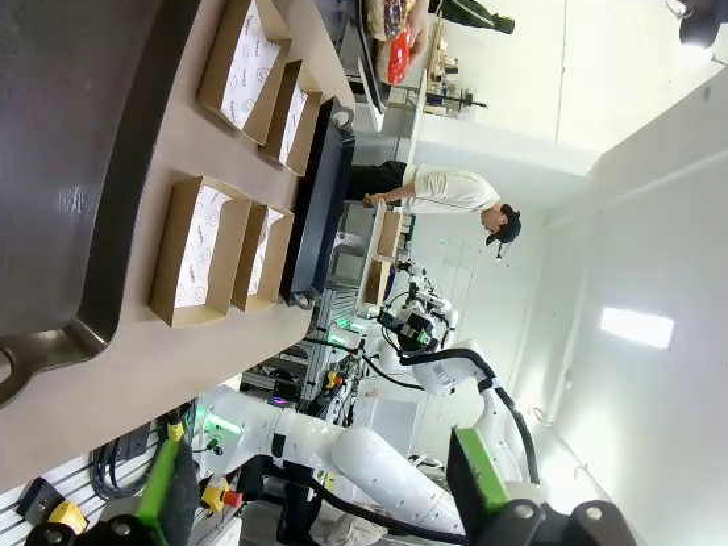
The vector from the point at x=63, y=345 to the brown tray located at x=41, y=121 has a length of 6.1 in.
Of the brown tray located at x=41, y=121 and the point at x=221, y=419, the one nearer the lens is the brown tray located at x=41, y=121.
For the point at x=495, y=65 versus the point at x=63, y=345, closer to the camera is the point at x=63, y=345.
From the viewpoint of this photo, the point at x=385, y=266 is 105.0 in away.
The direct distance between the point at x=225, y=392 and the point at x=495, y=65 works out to 175.0 in.
